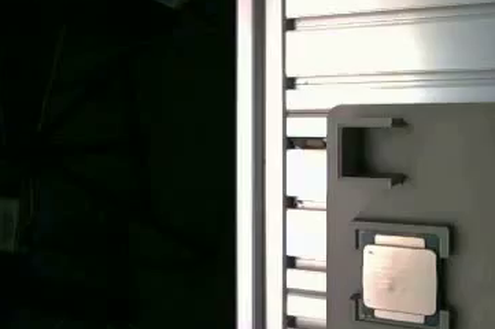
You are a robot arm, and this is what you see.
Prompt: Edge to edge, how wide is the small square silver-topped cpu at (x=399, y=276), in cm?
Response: 4.3 centimetres or so.

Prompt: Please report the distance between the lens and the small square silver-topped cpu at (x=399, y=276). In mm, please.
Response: That's 319 millimetres.

